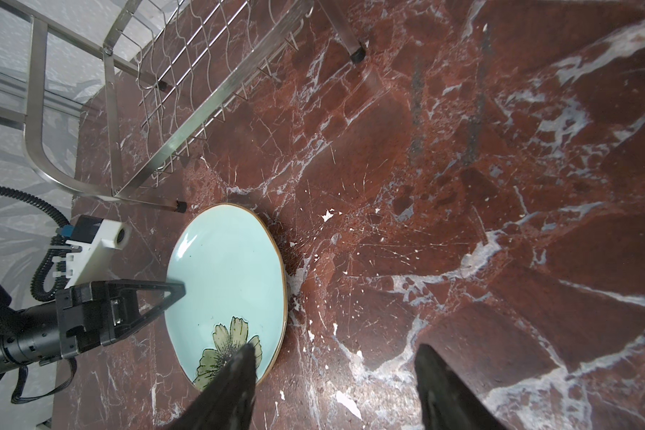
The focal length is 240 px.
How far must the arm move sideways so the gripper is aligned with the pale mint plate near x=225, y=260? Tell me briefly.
Roughly 13.0 cm to the left.
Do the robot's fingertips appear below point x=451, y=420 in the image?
No.
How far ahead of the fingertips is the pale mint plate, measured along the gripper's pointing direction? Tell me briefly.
The pale mint plate: 18.7 cm.
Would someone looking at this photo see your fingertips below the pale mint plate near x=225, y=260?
Yes.
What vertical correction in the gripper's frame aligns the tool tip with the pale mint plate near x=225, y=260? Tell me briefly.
Go 9.4 cm down.
